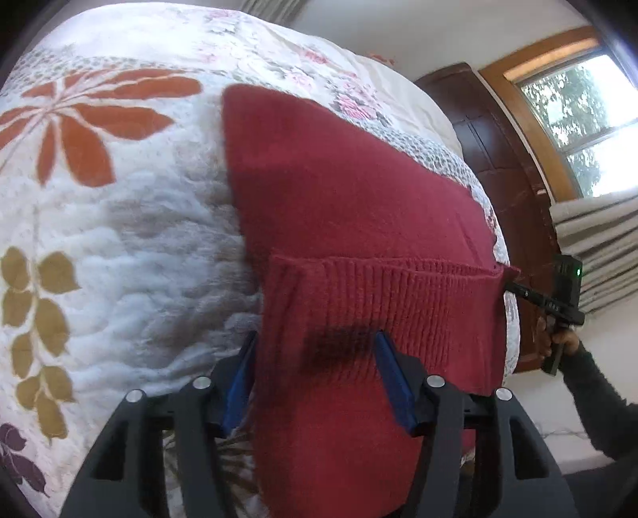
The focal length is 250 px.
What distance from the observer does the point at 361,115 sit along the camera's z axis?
2.074ft

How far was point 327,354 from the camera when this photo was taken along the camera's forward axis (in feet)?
0.38

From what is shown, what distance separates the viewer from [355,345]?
12.0cm

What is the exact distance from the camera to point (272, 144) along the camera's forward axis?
0.14 metres

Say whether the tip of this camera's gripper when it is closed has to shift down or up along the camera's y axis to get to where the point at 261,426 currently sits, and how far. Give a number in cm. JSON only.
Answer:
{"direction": "down", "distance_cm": 4.8}

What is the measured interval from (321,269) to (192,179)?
0.09 meters

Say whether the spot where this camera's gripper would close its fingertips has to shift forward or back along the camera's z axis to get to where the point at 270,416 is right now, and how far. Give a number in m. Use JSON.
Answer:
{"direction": "back", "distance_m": 0.020}

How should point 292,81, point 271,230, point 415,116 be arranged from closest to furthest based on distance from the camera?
point 271,230 < point 292,81 < point 415,116

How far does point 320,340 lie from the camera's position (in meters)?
0.11

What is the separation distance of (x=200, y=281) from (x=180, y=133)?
0.09 metres

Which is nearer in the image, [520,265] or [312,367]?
[312,367]

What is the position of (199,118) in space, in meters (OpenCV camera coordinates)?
(-0.077, -0.099, 0.122)

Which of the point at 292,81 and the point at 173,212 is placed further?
the point at 292,81

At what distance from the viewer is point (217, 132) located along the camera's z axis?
0.13 metres

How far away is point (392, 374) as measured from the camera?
0.281 ft

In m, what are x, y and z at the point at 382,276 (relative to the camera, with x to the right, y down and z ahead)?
(0.032, 0.003, 0.122)

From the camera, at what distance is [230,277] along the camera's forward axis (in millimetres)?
129

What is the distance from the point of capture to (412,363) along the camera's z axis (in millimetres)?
86

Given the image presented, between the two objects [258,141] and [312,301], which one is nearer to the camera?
[312,301]

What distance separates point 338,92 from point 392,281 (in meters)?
0.76

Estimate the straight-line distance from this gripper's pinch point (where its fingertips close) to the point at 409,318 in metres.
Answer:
0.05

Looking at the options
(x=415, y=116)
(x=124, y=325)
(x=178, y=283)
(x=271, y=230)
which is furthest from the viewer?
(x=415, y=116)

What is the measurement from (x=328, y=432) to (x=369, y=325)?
0.213 feet

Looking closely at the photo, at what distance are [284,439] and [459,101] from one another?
1.64m

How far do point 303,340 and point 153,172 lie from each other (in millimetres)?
118

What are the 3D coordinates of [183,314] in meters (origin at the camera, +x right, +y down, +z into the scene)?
(-0.067, 0.022, 0.107)

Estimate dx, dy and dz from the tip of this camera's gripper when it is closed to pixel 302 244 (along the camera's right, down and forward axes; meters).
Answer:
(-0.009, -0.049, 0.001)
